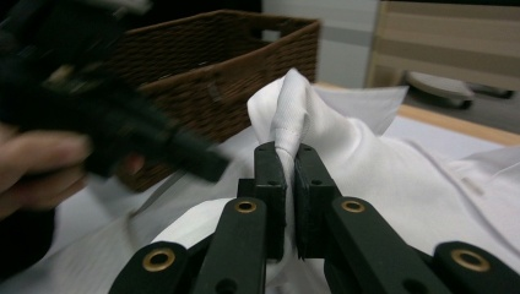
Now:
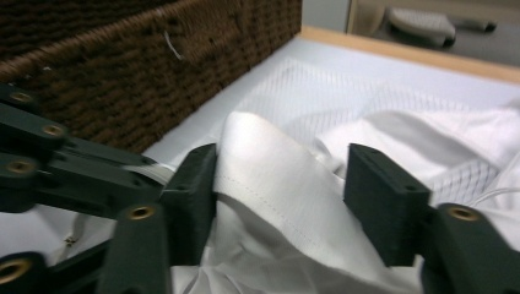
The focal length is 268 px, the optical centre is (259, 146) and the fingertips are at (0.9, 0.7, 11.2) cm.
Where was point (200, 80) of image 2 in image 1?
[230, 117]
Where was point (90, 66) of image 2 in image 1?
[157, 101]
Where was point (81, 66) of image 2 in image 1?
[152, 101]
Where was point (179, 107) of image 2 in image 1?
[211, 137]
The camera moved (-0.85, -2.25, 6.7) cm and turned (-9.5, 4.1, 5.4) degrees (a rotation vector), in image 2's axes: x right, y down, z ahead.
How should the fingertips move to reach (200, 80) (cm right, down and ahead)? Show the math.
In image 1: (230, 117)
Lens distortion: small
With the camera's turn undone = (230, 117) rotated by (9.5, -4.1, -5.4) degrees = (204, 74)
Disparity in y = 74 − 80 = -6 px, too small to triangulate
Depth ≈ 29.2 cm
Right of the camera = (x − centre x) × depth ÷ focal length = (200 − 259) × 29.2 ÷ 268 = -6.4 cm
Down from the camera = (y − centre y) × depth ÷ focal length = (80 − 146) × 29.2 ÷ 268 = -7.2 cm
Offset = (right, down, depth) − fingertips = (-6.4, -7.2, 29.2) − (0.9, 0.7, 11.2) = (-7.3, -7.9, 18.0) cm
If I closed now, would that point be between the fingertips? no
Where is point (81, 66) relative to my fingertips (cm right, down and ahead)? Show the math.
In image 1: (152, 101)
Lens distortion: small
With the camera's turn undone = (152, 101) rotated by (9.5, -4.1, -5.4) degrees = (118, 63)
Disparity in x = 118 − 81 = 37 px
Pixels from centre = 118 − 259 = -141 px
Depth = (focal length × move right − pixels from centre × move ahead) ÷ disparity = (268 × (-0.85) − (-141) × 6.7) ÷ 37 = (-227.8 − (-944.7)) ÷ 37 = 716.9 ÷ 37 = 19.4 cm
Right of the camera ≈ -13.1 cm
Down from the camera ≈ -5.9 cm
Offset = (right, down, depth) − fingertips = (-13.1, -5.9, 19.4) − (0.9, 0.7, 11.2) = (-14.0, -6.6, 8.2) cm
If I closed now, would that point be between the fingertips? no
